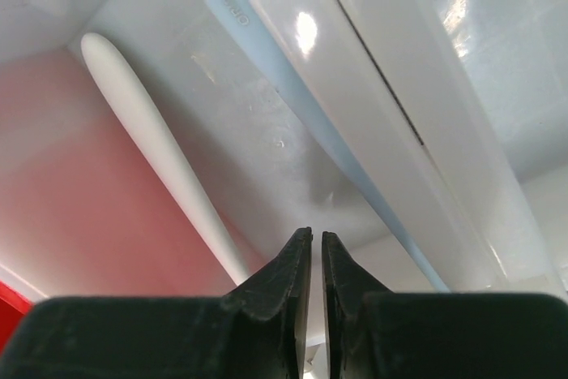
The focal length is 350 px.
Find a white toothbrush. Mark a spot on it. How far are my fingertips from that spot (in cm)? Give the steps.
Where the fingertips would meet: at (313, 235), depth ≈ 14.9 cm
White toothbrush: at (115, 77), depth ≈ 12.7 cm
Forward = object depth - fingertip depth = 12.7 - 14.9 = -2.2 cm
Right of the fingertips ≈ -7.2 cm
Down from the fingertips ≈ -6.0 cm
Straight-line distance = sqrt(forward^2 + right^2 + down^2) = sqrt((-2.2)^2 + (-7.2)^2 + (-6.0)^2) = 9.6 cm
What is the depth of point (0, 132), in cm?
10.2
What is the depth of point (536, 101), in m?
0.125
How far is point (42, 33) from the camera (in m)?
0.117
